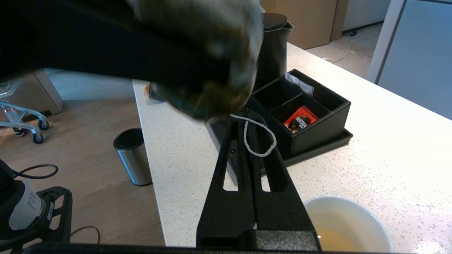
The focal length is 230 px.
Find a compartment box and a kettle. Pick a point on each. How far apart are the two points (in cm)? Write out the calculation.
Compartment box: pixel (310, 116), depth ~ 42.7 cm
Kettle: pixel (273, 46), depth ~ 47.7 cm
Difference in the image plane ~ 16.2 cm
Depth difference = 47.7 - 42.7 = 5.0 cm
Total distance = sqrt(difference in the image plane**2 + depth difference**2) = sqrt(16.2**2 + 5.0**2) = 17.0 cm
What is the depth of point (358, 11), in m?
2.613
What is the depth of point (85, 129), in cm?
206.3
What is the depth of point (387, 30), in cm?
141.1
